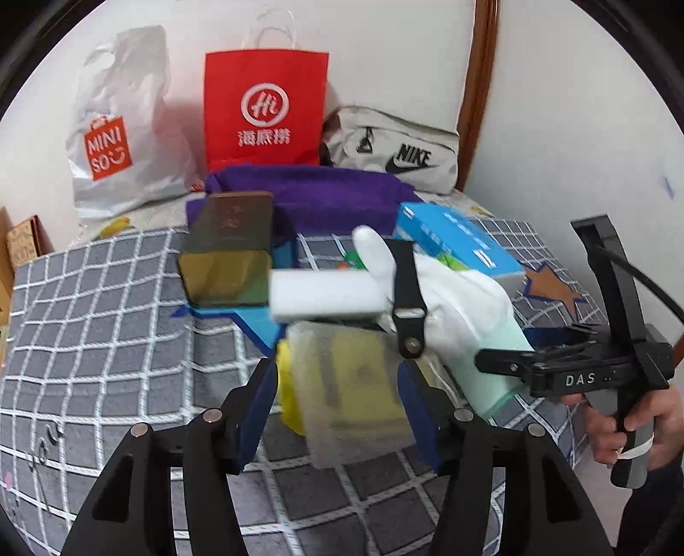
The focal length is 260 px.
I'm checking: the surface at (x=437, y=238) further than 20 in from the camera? no
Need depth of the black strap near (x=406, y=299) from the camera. 7.2 in
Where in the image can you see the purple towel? (x=308, y=192)
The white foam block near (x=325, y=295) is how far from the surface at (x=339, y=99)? 23.1 in
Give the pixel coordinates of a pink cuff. no pink cuff in this image
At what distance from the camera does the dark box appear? 7.4 in
